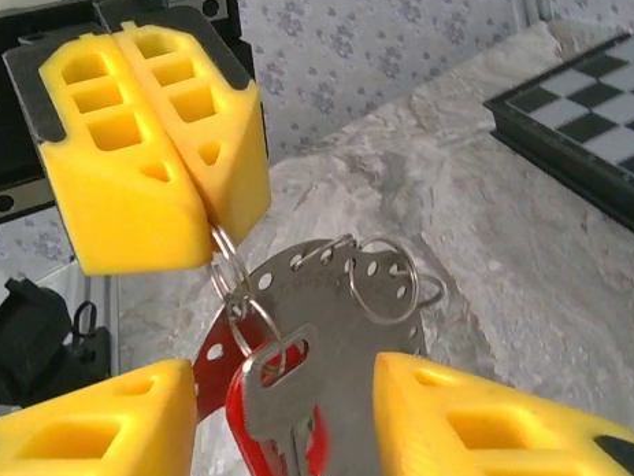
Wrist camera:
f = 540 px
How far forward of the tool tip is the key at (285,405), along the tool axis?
1.2 in
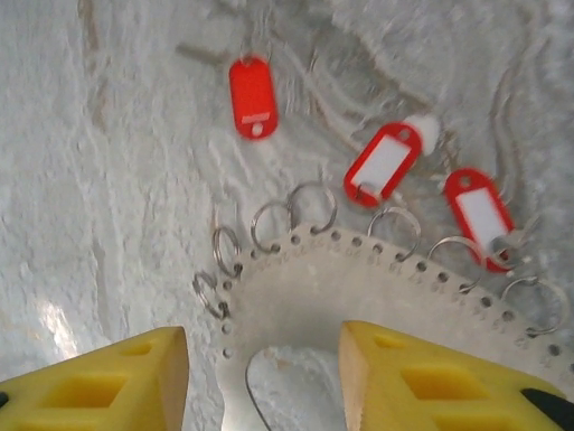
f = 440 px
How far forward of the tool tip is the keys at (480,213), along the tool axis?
3.9 in
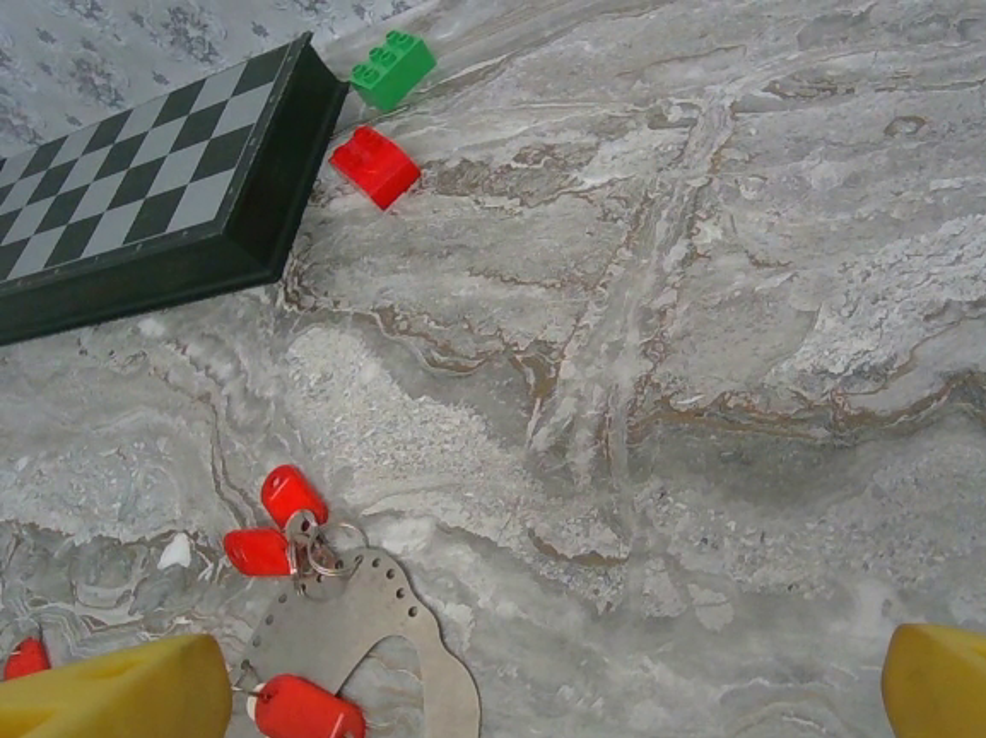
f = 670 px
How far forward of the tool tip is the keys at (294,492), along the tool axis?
7.2 in
